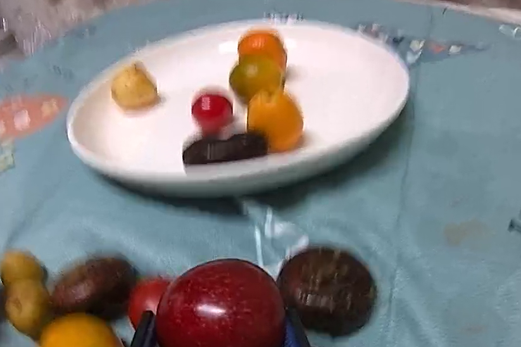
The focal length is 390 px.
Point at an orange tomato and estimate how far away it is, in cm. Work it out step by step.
Pixel: (275, 113)
Opposite edges: (247, 120), (302, 120)
Span in pixels = 302 - 247 = 55 px
Physical span ≈ 3.3 cm
Depth = focal length * physical span / span in pixels = 390 * 3.3 / 55 = 23.4 cm
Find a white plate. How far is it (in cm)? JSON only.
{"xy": [348, 85], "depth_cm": 27.8}
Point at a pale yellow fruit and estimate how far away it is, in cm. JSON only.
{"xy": [133, 90], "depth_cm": 29.8}
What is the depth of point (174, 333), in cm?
10.9
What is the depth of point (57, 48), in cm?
54.5
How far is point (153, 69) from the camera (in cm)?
34.7
